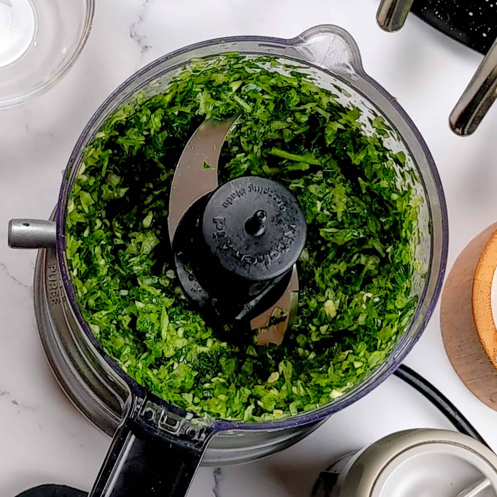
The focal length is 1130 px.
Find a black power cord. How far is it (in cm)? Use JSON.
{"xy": [439, 402], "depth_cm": 53.1}
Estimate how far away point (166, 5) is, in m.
0.534
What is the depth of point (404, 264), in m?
0.469
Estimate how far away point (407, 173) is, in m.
0.477
